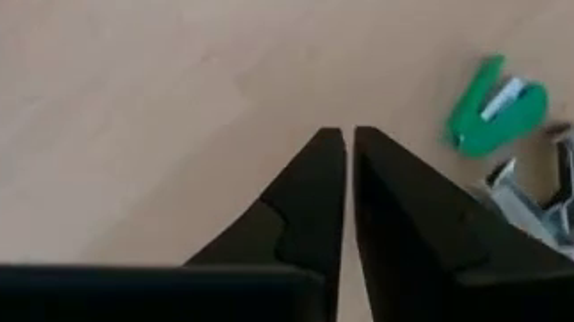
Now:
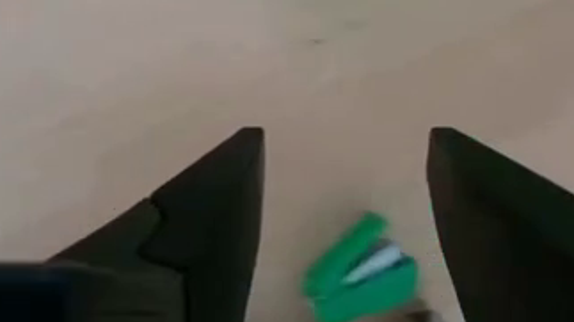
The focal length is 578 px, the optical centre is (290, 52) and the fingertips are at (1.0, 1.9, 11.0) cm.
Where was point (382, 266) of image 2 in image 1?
[511, 97]
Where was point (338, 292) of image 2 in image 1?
[477, 129]
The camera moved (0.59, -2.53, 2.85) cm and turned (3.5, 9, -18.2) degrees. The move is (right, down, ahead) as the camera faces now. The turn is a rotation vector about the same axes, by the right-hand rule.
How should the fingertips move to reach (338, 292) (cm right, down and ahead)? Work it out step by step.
Match in image 1: (477, 129)
Lens distortion: small
Corrected for the turn = (477, 129) rotated by (-3.5, -9, 18.2) degrees = (346, 201)
Shift in y = 201 - 292 = -91 px
Pixels from centre = 201 - 52 = 149 px
Depth = (focal length * move down - pixels from centre * move ahead) / shift = (578 * (-2.53) - 149 * 2.85) / (-91) = (-1462.34 - 424.65) / (-91) = -1886.99 / (-91) = 20.7 cm
Right of the camera = (x - centre x) * depth / focal length = (338 - 290) * 20.7 / 578 = 1.7 cm
Down from the camera = (y - centre y) * depth / focal length = (292 - 52) * 20.7 / 578 = 8.6 cm
From the fingertips = (right, down, depth) - fingertips = (1.7, 8.6, 20.7) - (1.0, 1.9, 11.0) = (0.7, 6.7, 9.7) cm
Between the fingers? no
